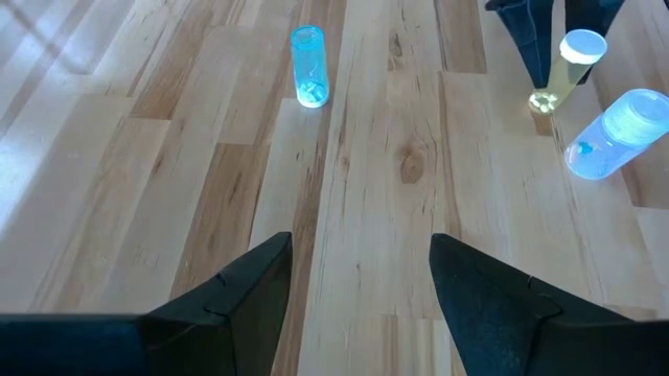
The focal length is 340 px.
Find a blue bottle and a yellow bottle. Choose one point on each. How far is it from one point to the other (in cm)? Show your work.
Blue bottle: pixel (621, 134), depth ≈ 20.4 cm
Yellow bottle: pixel (583, 46), depth ≈ 22.3 cm
Offset in the image plane ≈ 6.3 cm
Depth offset = 22.3 − 20.4 = 1.9 cm
Distance = √(offset in the image plane² + depth offset²) = √(6.3² + 1.9²) = 6.6 cm
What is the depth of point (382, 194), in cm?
24.0
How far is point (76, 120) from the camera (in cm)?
27.7
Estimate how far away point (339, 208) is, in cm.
23.6
